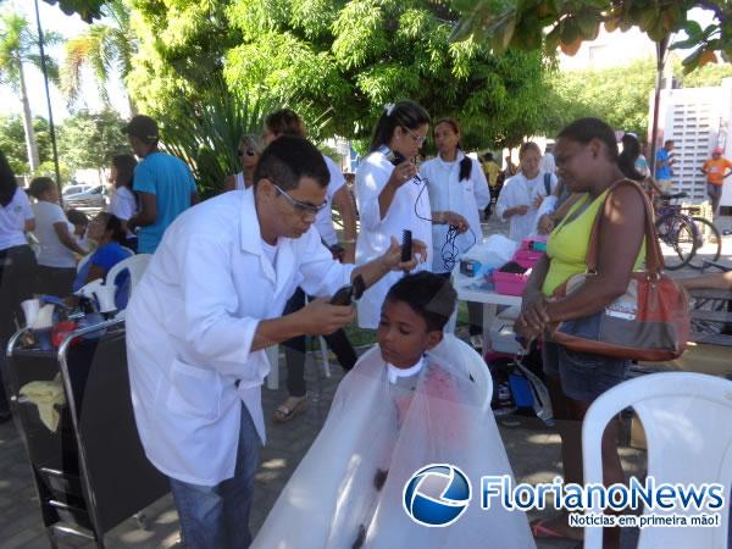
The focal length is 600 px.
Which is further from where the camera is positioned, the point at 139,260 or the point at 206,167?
the point at 206,167

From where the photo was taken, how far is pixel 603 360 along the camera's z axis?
217 cm

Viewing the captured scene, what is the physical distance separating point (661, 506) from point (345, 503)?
92cm

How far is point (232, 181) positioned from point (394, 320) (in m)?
2.53

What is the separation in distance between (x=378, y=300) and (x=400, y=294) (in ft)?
3.95

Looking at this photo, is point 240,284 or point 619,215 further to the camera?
point 619,215

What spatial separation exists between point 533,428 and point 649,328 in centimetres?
170

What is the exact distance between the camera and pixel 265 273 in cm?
172

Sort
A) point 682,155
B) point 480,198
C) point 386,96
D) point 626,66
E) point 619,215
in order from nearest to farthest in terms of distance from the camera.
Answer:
1. point 619,215
2. point 480,198
3. point 386,96
4. point 682,155
5. point 626,66

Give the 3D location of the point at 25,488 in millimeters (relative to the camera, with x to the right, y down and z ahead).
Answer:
(-1787, 1122, 3121)

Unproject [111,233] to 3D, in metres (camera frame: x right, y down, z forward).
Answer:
(-1.67, -0.27, 3.92)

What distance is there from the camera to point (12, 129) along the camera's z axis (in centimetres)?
3884

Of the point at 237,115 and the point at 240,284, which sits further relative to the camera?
the point at 237,115

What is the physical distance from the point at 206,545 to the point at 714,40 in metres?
2.62

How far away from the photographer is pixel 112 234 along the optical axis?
3932 mm

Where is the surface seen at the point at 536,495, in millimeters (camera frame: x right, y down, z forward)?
(702, 914, 2457)

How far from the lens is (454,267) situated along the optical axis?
404cm

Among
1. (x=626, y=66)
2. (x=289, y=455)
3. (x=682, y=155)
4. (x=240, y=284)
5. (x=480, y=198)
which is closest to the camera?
(x=240, y=284)

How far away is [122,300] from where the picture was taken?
11.0 feet

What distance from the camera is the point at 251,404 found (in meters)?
1.92

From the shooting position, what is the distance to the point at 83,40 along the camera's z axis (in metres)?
22.5

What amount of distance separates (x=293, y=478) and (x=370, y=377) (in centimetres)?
48

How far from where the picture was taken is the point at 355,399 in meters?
2.05
